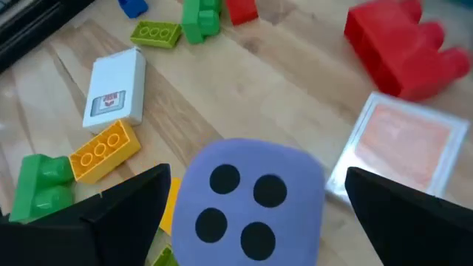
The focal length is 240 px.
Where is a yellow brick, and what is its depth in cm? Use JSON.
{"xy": [114, 145], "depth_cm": 23.5}
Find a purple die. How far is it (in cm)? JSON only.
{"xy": [247, 221], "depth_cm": 12.2}
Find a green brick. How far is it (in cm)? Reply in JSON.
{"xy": [43, 195], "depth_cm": 22.6}
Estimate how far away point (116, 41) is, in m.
0.337
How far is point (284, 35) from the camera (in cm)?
26.7
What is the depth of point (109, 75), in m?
0.282
